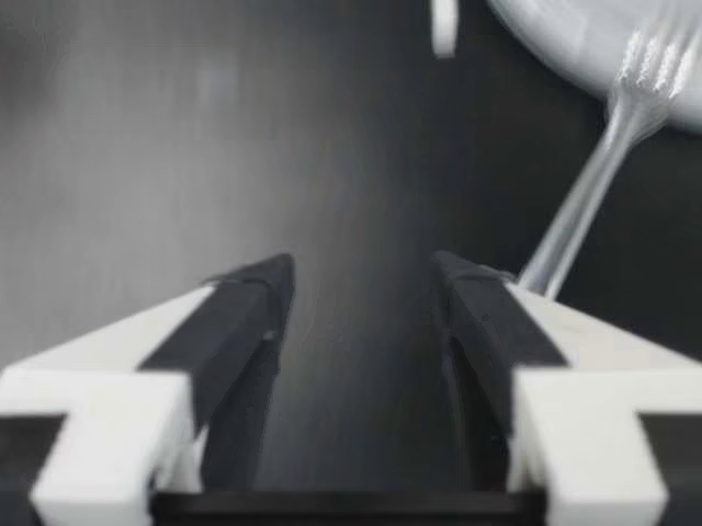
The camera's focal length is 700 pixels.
Operator: Compute the depth of the surface at [196, 136] in camera coordinates.
a: 17 cm
b: 9 cm
c: 32 cm
Robot: c
Operator: Compute the depth of the fork at [592, 202] in camera coordinates.
a: 28 cm
b: 45 cm
Robot: a
Operator: Compute the depth of the surface at [153, 203] in camera coordinates.
a: 32 cm
b: 15 cm
c: 7 cm
d: 68 cm
Robot: a
Operator: Compute the depth of the surface at [404, 29] in camera coordinates.
a: 31 cm
b: 19 cm
Robot: a
Operator: Compute the depth of the surface at [553, 106] in camera coordinates.
a: 29 cm
b: 42 cm
c: 59 cm
d: 85 cm
Robot: a
Operator: Compute the depth of the surface at [325, 168] in camera coordinates.
a: 31 cm
b: 14 cm
c: 7 cm
d: 3 cm
Robot: a
Operator: Would you say the surface at [410, 318] lies more than 70 cm from where the camera is?
a: No
b: Yes
Robot: a
Operator: I'd like the distance from the camera to the surface at [445, 232].
a: 57 cm
b: 29 cm
Robot: b
